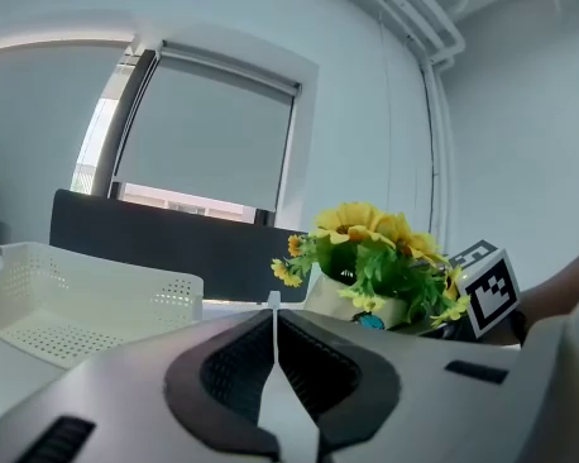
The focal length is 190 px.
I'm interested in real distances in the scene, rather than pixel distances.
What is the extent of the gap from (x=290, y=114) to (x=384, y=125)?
52.6 centimetres

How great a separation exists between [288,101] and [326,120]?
27.9cm

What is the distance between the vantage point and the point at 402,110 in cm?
100.3

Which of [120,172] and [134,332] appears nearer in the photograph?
[134,332]

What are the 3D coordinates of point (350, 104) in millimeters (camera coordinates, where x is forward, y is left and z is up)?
(781, -302, 597)

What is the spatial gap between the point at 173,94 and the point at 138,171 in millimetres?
365

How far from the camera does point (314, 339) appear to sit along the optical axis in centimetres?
7.9

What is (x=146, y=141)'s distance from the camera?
0.580 metres

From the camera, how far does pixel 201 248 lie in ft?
1.547

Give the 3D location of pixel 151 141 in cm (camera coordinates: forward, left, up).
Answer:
(58.9, 54.1, 35.3)

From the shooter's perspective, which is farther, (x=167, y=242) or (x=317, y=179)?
(x=317, y=179)

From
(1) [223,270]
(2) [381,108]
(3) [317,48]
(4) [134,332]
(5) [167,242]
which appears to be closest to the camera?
(4) [134,332]

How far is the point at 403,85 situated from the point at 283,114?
0.970m

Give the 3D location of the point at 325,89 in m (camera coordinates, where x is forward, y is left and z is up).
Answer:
(0.706, -0.169, 0.618)

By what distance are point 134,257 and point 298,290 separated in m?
0.487

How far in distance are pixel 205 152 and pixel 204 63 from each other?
438mm

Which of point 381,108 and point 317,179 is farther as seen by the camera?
point 381,108

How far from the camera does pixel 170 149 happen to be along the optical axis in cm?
62.7

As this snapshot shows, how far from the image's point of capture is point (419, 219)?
3.651 feet

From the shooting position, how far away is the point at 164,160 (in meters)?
0.622

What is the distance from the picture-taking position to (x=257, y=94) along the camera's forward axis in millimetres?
764

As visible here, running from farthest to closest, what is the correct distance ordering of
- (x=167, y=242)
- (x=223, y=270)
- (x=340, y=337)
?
(x=223, y=270) → (x=167, y=242) → (x=340, y=337)

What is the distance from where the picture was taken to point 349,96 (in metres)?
0.777
